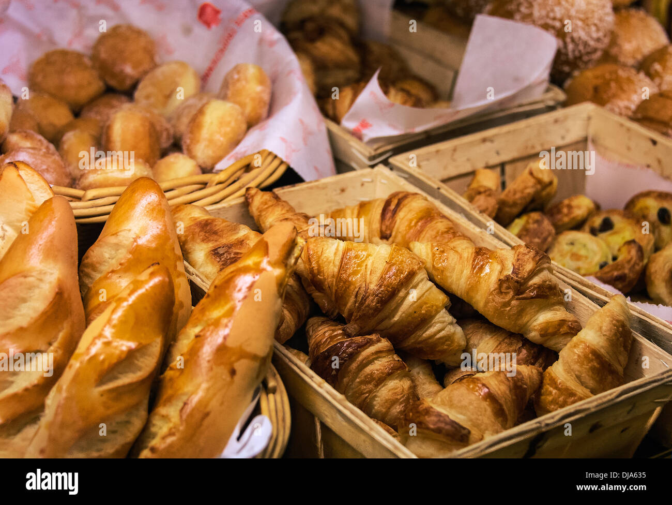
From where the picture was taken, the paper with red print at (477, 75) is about 0.86 meters away.
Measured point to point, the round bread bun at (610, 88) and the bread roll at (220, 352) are 0.56 meters apart.
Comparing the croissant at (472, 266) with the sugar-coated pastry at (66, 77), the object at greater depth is the sugar-coated pastry.
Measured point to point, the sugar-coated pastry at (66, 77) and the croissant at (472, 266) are 0.42 meters apart.
